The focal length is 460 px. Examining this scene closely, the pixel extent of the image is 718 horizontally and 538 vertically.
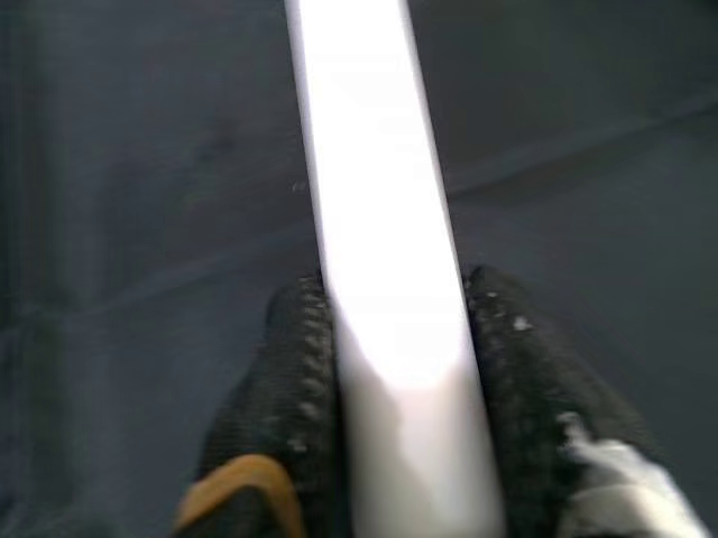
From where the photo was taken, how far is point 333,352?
78mm

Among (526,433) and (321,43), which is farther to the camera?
(321,43)

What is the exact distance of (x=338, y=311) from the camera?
83mm

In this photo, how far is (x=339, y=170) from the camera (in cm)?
9.6

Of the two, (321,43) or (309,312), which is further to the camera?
(321,43)

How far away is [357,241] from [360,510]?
4.6 cm

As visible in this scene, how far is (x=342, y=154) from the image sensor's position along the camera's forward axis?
0.098 meters

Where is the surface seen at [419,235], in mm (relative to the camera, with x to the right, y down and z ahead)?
(11, -5, 87)

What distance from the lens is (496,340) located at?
74mm

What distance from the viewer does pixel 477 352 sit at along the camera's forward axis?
0.080 m

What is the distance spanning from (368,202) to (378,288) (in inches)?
0.75

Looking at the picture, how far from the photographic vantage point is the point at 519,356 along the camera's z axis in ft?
0.220

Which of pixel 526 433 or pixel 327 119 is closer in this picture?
pixel 526 433

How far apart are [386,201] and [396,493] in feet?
0.174

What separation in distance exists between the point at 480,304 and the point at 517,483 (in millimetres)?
30

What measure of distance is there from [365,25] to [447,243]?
5.9 cm

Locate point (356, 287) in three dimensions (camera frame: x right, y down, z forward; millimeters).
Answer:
(-1, 5, 84)

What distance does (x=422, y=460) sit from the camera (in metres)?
0.071

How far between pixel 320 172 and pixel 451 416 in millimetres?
55

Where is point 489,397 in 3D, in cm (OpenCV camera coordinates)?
(2.1, 2.2, 7.5)

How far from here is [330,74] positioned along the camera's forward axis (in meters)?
0.105
